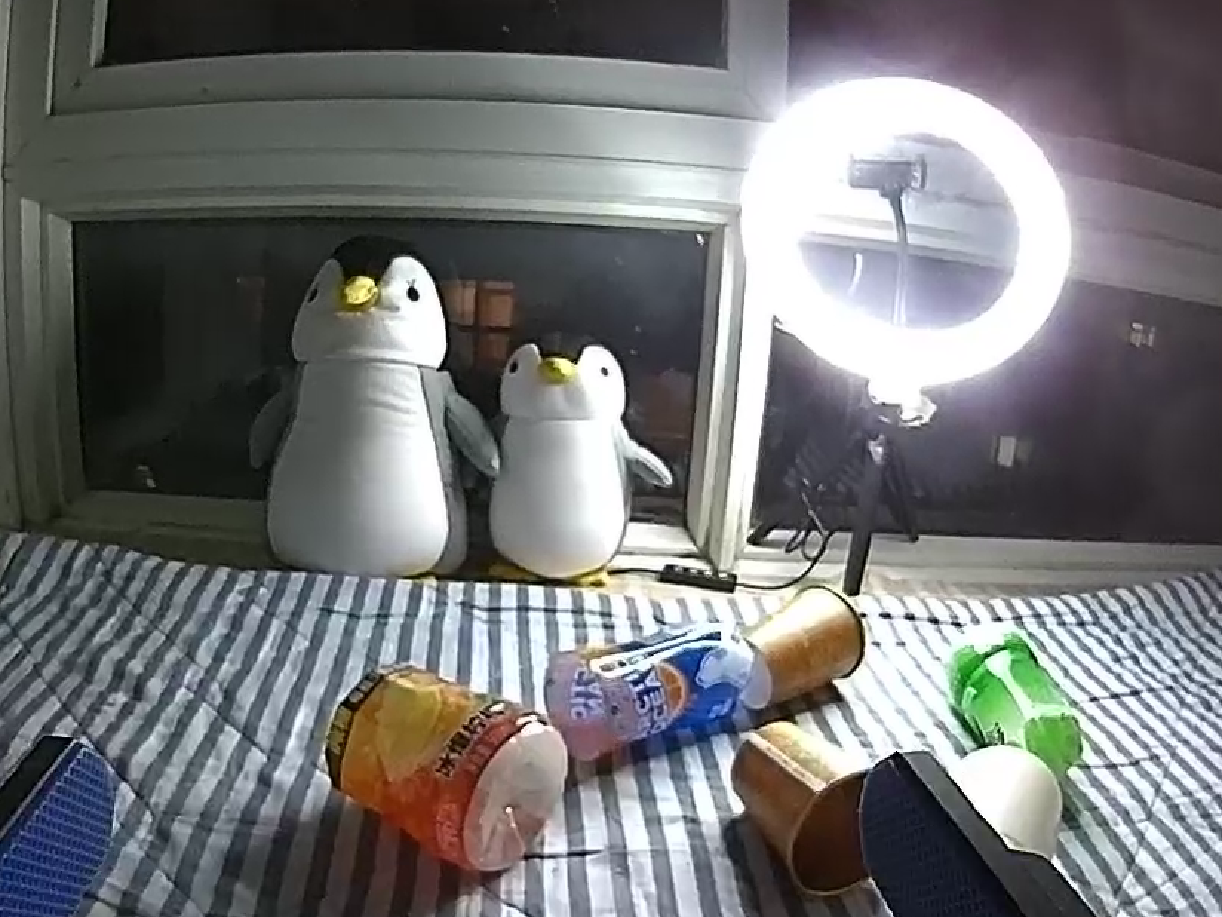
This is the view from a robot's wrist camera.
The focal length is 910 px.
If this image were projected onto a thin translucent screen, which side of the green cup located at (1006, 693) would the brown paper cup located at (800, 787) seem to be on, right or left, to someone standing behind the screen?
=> right
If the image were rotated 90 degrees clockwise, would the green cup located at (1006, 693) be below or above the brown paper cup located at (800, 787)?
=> below
